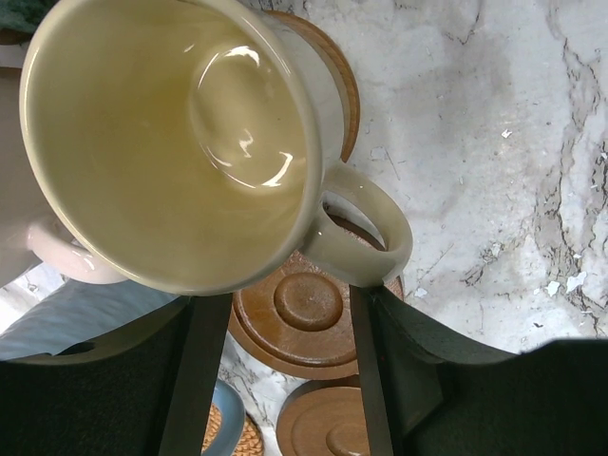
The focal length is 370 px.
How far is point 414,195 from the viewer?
7.44 inches

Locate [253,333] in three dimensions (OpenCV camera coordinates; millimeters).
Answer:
(-34, 62, 230)

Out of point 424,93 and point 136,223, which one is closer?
point 136,223

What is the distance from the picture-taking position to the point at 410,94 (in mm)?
171

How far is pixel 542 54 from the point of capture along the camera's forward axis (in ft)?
0.511

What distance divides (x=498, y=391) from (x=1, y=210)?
15.3 centimetres

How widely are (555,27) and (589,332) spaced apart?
15.7 centimetres

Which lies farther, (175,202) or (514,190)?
(514,190)

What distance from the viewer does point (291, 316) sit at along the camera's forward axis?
0.224 m

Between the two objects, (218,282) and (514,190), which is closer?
(218,282)

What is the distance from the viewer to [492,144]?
0.173m

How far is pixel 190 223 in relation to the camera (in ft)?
0.433

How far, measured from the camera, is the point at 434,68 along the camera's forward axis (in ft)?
0.542

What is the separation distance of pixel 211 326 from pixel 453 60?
5.85 inches

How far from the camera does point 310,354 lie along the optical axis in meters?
0.230

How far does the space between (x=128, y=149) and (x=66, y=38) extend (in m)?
0.042

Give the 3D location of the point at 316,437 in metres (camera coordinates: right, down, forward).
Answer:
(0.007, 0.143, 0.259)

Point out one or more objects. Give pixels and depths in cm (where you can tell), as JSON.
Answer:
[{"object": "ringed coaster", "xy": [304, 317], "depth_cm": 22.3}, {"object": "brown coaster", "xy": [339, 85]}, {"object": "marble tabletop", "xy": [493, 143], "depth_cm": 17.3}]
